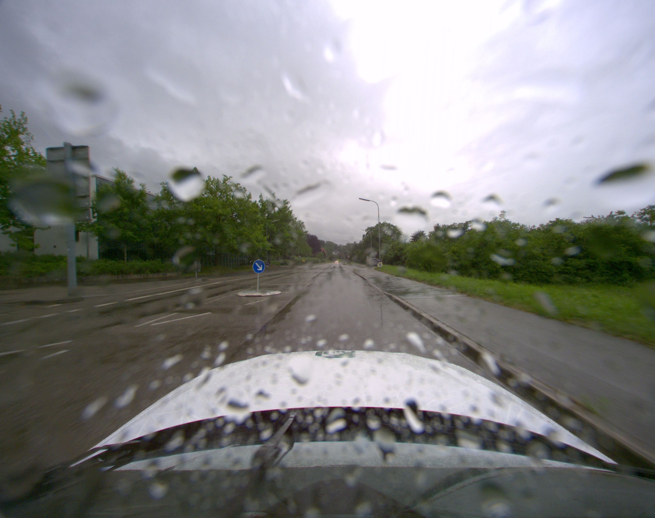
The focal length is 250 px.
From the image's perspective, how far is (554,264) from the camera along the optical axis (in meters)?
24.9

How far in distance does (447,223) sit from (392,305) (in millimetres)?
64096

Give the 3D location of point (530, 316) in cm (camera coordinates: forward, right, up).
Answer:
(523, 424, -125)

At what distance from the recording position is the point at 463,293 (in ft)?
28.0

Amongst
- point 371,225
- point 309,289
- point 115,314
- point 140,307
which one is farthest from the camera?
point 371,225

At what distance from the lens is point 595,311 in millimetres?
4715

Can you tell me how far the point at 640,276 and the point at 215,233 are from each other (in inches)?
1833

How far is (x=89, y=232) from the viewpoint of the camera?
940 inches

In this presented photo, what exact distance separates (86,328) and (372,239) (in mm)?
70269

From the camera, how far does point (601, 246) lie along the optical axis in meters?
24.1

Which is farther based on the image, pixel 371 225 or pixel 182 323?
pixel 371 225

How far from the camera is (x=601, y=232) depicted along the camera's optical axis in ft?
80.6

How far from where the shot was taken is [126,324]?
19.1 feet

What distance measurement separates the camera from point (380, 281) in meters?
15.0

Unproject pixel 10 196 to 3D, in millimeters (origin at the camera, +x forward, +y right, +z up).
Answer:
(20940, -27426, 5137)

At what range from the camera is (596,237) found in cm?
2635

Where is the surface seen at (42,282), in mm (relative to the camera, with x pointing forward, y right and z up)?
(17570, -20766, -1780)

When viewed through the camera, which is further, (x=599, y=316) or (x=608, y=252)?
(x=608, y=252)

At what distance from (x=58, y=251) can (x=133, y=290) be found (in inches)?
831

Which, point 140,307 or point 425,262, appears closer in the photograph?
point 140,307

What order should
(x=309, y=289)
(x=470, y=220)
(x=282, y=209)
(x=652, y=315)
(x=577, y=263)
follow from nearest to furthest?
(x=652, y=315), (x=309, y=289), (x=577, y=263), (x=282, y=209), (x=470, y=220)

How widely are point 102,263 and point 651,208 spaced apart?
57517 millimetres

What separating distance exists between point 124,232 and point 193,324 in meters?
21.1
